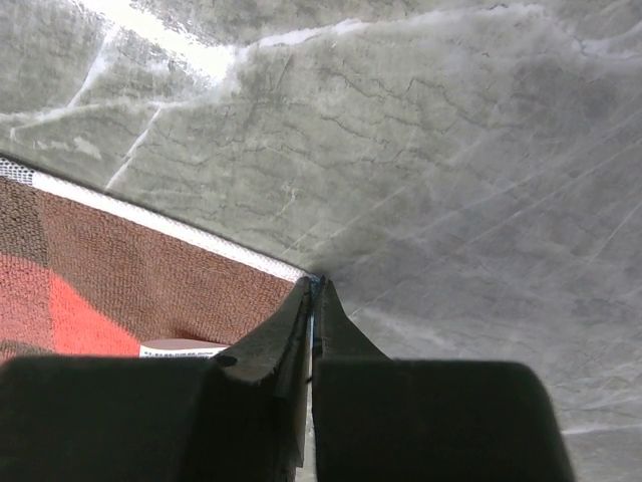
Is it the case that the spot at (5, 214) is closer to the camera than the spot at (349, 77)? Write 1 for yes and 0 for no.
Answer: 0
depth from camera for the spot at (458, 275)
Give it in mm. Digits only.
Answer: 141
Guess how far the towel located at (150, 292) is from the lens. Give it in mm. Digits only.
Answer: 162
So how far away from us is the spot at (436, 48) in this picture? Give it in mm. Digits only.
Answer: 97
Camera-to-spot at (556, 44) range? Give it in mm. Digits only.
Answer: 94
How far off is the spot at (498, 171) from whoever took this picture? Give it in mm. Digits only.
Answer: 115
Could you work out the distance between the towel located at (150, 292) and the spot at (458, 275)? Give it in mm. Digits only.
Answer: 122
